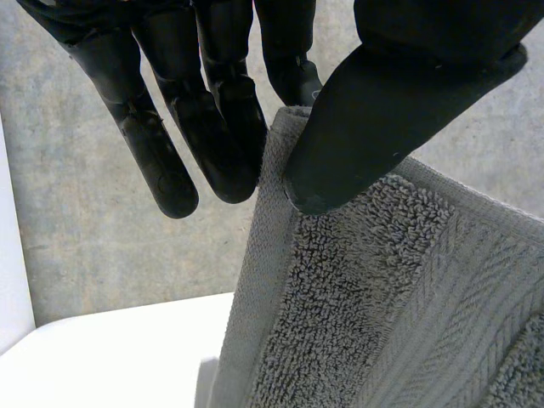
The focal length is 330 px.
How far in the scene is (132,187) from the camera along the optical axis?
2.033 feet

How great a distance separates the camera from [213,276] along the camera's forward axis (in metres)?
0.656

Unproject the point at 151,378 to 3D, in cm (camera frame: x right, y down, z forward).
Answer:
(-14.3, 20.2, 39.0)

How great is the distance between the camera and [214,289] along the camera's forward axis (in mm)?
657

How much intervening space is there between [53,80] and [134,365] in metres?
0.504

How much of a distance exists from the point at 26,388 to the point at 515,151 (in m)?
0.983

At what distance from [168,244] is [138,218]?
7.4 cm

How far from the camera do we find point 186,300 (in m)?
0.641

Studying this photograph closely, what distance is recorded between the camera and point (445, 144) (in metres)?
0.724

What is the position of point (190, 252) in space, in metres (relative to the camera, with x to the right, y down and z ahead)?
(-0.159, 0.087, 0.645)

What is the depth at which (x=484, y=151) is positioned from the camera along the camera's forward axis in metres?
0.743

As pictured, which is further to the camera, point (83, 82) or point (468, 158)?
point (468, 158)

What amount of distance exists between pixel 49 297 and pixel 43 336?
89mm

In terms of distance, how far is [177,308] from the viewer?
1.992ft

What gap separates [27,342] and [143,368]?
25.0 cm

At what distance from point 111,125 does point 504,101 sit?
0.832m

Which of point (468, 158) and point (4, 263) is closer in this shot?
point (4, 263)

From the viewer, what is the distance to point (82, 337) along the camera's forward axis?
0.524 meters

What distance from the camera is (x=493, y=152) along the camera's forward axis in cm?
74.7

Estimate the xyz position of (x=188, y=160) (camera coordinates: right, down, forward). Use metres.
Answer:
(-0.161, -0.089, 0.635)
